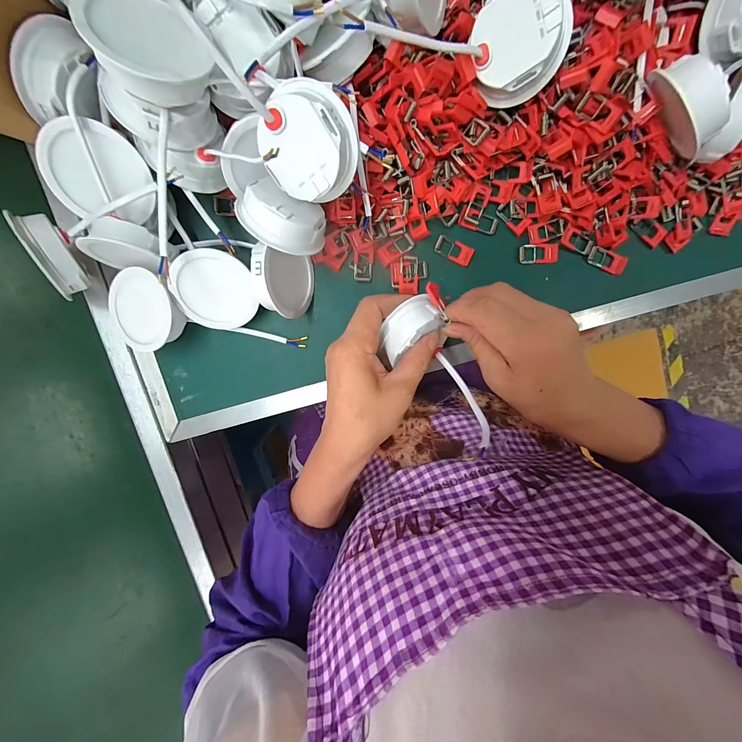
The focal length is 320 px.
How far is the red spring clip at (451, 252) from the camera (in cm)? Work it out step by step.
Edge pixels: (435, 242), (471, 259)
True span ≈ 3.8 cm
Apparent span = sqrt((471 - 435)^2 + (259 - 242)^2) = 40 px
Distance = focal length * true span / apparent span = 320 * 3.8 / 40 = 30.4 cm
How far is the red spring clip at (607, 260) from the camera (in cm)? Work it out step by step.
Edge pixels: (588, 253), (624, 269)
True span ≈ 3.9 cm
Apparent span = sqrt((624 - 588)^2 + (269 - 253)^2) = 39 px
Distance = focal length * true span / apparent span = 320 * 3.9 / 39 = 32.0 cm
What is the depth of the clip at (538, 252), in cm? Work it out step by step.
Edge pixels: (518, 255), (558, 253)
True span ≈ 3.9 cm
Apparent span = sqrt((558 - 518)^2 + (255 - 253)^2) = 40 px
Distance = focal length * true span / apparent span = 320 * 3.9 / 40 = 31.2 cm
